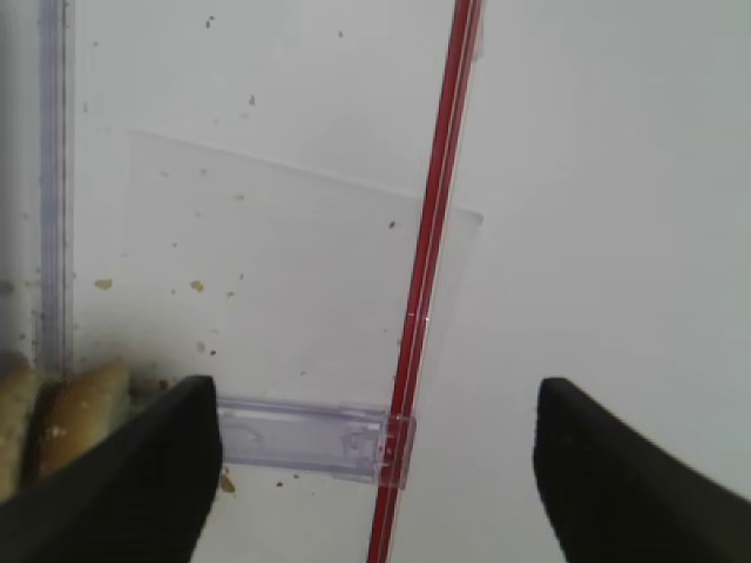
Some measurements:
Prompt: Looking down the gripper's axis, how far ahead of the tips is the red strip seen at (392, 460)?
Response: 133 millimetres forward.

Prompt: In the image from the wrist camera, what shift lines the gripper up on the red strip seen at (392, 460)?
Response: Just 8 millimetres to the right and 124 millimetres down.

